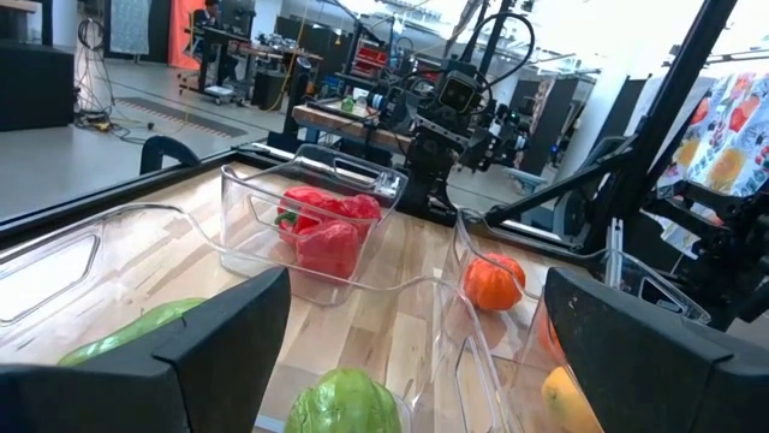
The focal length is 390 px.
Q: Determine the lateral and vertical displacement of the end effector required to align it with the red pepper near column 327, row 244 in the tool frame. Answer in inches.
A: Left: 3.0in / down: 4.6in.
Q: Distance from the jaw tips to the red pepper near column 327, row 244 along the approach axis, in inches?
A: Roughly 11.7in.
